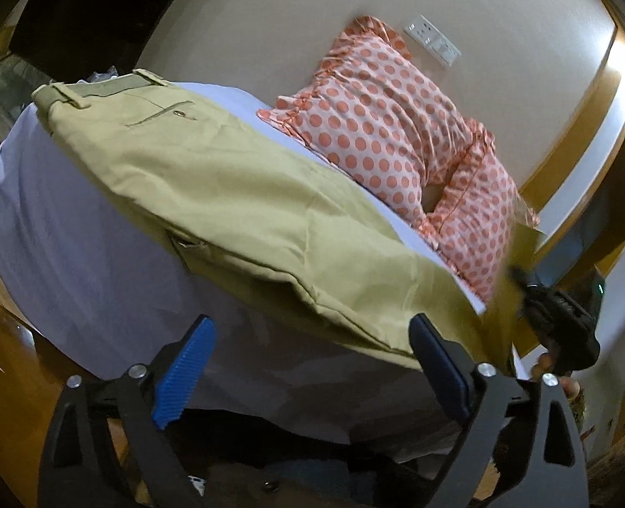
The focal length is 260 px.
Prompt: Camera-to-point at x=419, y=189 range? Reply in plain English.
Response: 23.8 inches from the camera.

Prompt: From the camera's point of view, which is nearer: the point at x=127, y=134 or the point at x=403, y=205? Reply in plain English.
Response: The point at x=127, y=134 is nearer the lens.

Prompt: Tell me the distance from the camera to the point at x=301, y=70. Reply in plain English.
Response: Maybe 22.6 inches.

